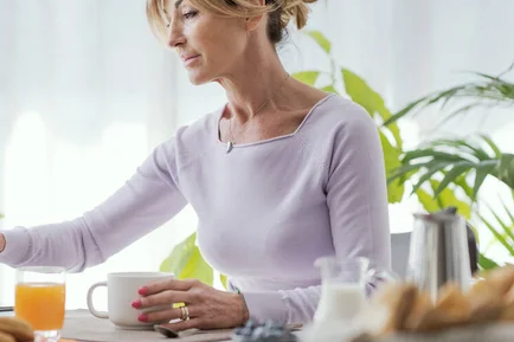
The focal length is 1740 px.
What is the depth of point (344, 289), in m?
2.124
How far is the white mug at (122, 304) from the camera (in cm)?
245.7
